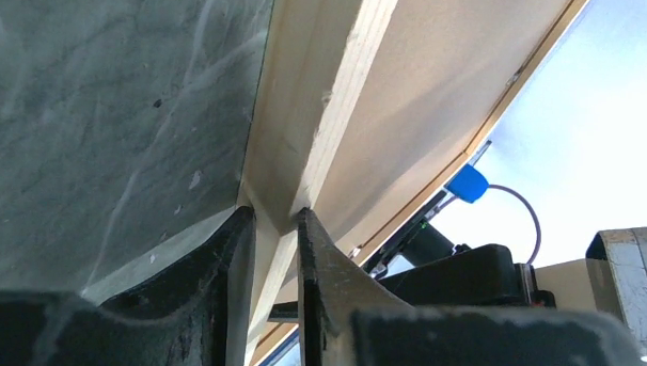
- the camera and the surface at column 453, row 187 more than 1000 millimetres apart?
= no
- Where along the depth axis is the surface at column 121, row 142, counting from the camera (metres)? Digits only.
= 0.089
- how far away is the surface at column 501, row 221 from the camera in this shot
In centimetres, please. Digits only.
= 93.1
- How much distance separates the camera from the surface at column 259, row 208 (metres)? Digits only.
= 0.147
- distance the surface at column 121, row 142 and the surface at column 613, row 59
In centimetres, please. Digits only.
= 79.3
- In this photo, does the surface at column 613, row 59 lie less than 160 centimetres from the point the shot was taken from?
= yes
